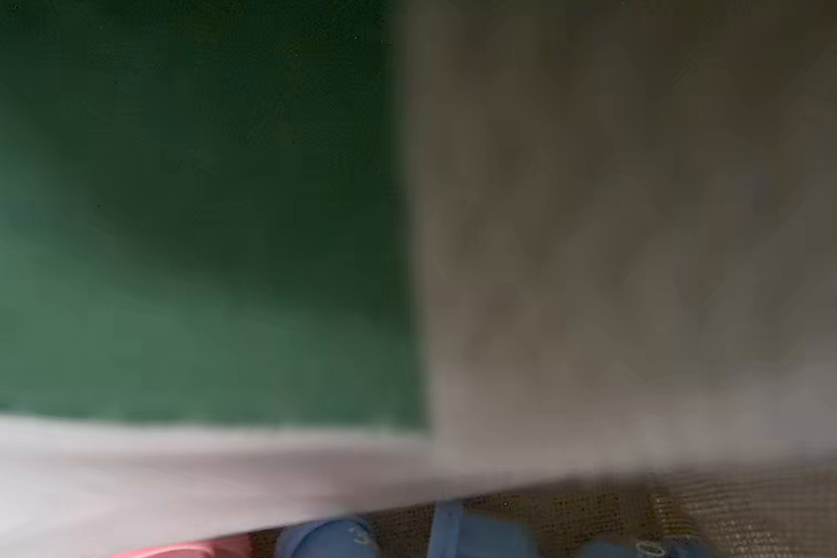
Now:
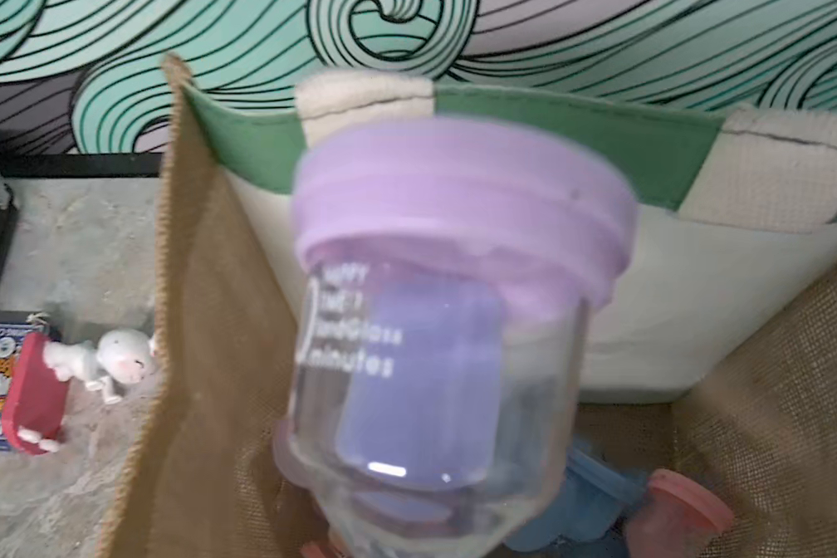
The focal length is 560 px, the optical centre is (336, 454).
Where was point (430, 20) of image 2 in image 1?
out of view
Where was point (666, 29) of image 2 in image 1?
out of view
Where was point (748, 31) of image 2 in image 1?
out of view
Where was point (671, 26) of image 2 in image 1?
out of view
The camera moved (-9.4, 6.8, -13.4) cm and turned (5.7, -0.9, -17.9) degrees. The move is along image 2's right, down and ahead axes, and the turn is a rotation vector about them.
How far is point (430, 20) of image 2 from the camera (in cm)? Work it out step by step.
Match in image 1: out of view, so can't triangulate
Estimated depth ≈ 38.1 cm
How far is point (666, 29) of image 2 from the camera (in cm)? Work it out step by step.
Match in image 1: out of view, so can't triangulate
Estimated depth ≈ 37.3 cm
